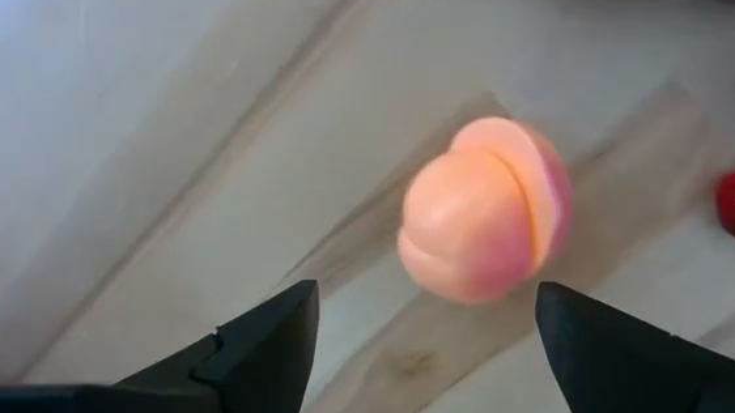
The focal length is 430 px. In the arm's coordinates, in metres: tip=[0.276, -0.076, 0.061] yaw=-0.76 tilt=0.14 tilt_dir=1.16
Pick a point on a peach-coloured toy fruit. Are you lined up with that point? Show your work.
Peach-coloured toy fruit: at (485, 208)
Where the gripper would land: (427, 269)
Gap right in the picture: about 0.017 m
Gap up in the picture: about 0.019 m
Picture right, in the arm's axes = (cos(yaw), sin(yaw)) = (cos(-0.76), sin(-0.76)) = (0.725, -0.689)
Picture up, in the arm's axes = (-sin(yaw), cos(yaw)) = (0.689, 0.725)
Move = gap right * picture right + gap up * picture up = 0.017 * (0.725, -0.689) + 0.019 * (0.689, 0.725) = (0.025, 0.002) m
Target = tip + move = (0.276, -0.076) + (0.025, 0.002) = (0.301, -0.074) m
Length of the move = sqrt(0.025^2 + 0.002^2) = 0.025 m
Lined up (within 0.02 m)? 0.025 >= 0.02, so no
